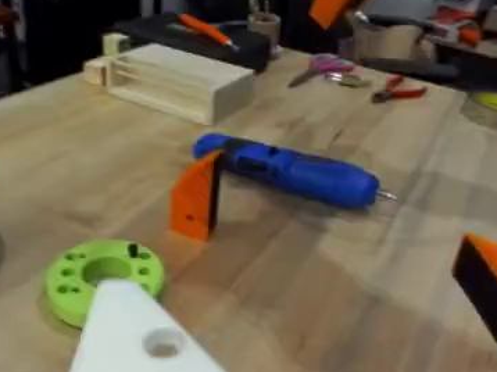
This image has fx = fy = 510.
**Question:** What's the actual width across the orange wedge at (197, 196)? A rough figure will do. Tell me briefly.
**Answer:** The orange wedge at (197, 196): about 43 mm.

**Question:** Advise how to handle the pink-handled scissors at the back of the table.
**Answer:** Pick them up by the handles with the blades closed and pointing away from people.

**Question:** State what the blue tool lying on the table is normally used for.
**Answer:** Driving screws

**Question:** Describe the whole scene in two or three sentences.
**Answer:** A light wooden work table holds a blue tool with a metal tip, a lime green ring with holes and some orange pieces. Farther back are a pale wooden box-like frame, a dark case and a few hand tools with red or pink handles. A white part with a hole pokes into view at the bottom.

